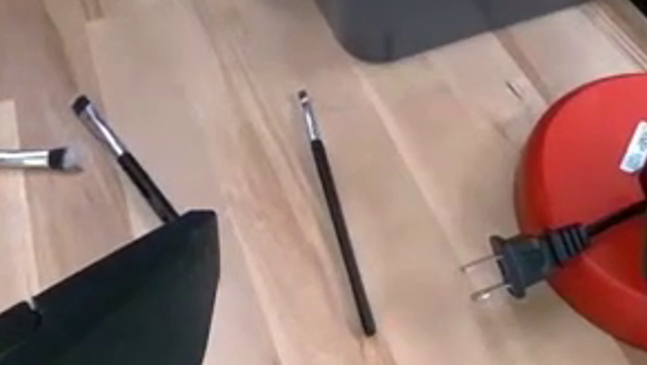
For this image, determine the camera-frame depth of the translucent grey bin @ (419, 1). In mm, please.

375

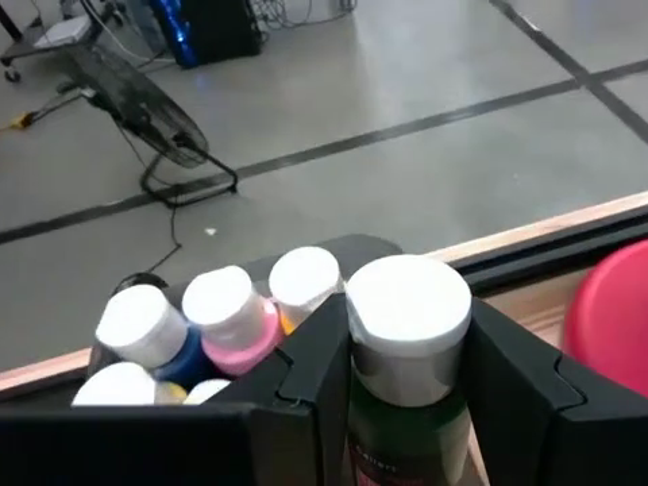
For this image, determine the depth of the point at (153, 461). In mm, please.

37

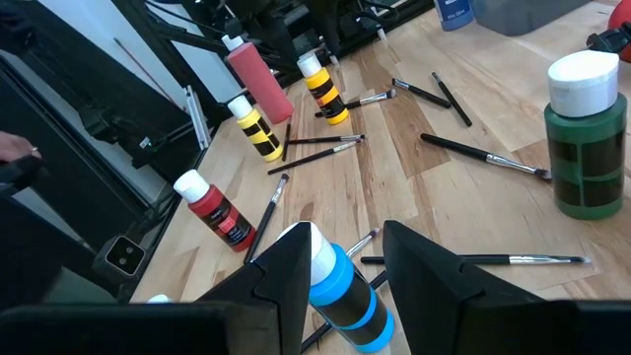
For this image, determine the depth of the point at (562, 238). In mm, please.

198

